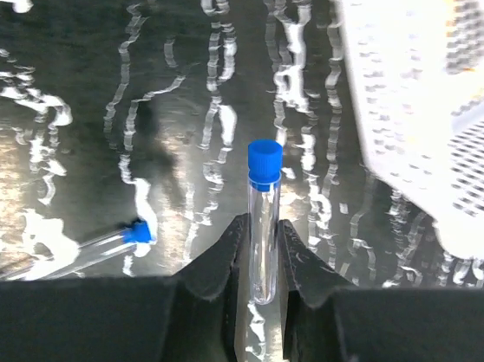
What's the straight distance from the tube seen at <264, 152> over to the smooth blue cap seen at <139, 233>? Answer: roughly 0.13 m
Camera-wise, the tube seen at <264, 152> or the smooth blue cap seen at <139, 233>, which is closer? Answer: the tube
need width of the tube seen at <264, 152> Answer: roughly 0.01 m
